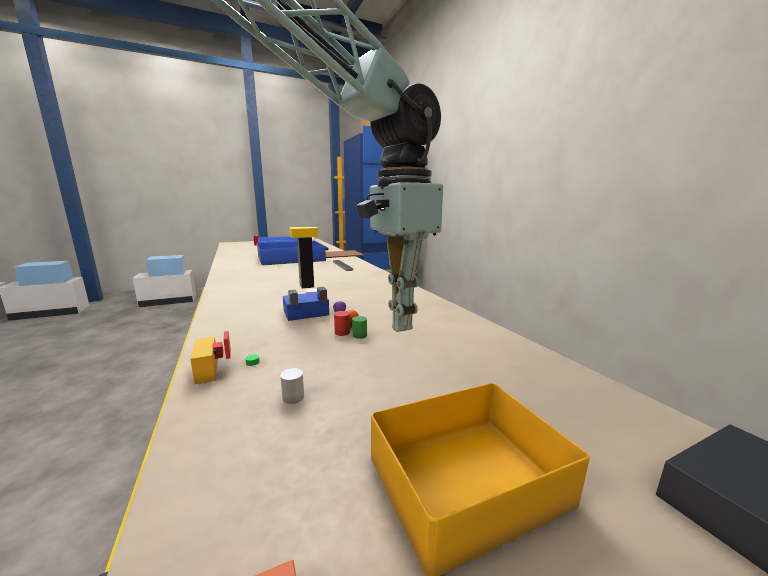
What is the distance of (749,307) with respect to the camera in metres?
1.564

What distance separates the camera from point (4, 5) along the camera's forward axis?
3.629m

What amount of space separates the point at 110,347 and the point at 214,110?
141.05 inches

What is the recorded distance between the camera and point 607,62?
2028 millimetres

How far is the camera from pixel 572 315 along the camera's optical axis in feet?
7.940

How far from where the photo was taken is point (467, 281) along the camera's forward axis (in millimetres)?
3515

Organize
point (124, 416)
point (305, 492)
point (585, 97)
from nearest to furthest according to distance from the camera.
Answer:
point (305, 492) → point (124, 416) → point (585, 97)

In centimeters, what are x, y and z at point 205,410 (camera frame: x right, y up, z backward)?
(-41.0, -28.1, -73.2)

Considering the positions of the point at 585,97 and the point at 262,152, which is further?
the point at 262,152

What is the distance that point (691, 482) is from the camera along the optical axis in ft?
1.590

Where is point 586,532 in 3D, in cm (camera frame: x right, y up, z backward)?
(29.9, -36.1, -47.1)

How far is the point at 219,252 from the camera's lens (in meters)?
2.869

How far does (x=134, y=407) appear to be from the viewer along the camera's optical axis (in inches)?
83.62

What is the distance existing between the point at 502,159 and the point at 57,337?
4635 mm

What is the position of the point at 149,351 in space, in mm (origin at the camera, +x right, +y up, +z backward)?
(-2134, -578, -2899)

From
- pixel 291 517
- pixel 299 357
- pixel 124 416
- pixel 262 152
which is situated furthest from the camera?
pixel 262 152

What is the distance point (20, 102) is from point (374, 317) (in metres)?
5.580

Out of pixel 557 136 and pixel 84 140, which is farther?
pixel 84 140

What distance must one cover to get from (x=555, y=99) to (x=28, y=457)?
3.989 meters

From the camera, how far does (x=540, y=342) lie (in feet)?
8.897

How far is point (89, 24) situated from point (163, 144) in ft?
4.744

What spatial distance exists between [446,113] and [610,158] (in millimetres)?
2007

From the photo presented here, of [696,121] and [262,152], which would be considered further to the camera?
[262,152]
